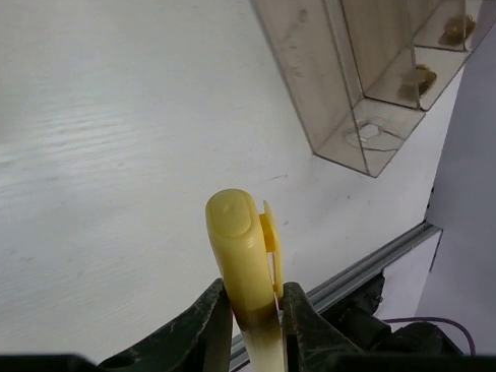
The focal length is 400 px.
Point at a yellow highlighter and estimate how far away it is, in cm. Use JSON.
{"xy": [243, 235], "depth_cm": 10.3}
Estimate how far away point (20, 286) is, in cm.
22.2
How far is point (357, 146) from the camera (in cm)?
35.2
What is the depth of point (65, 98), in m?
0.200
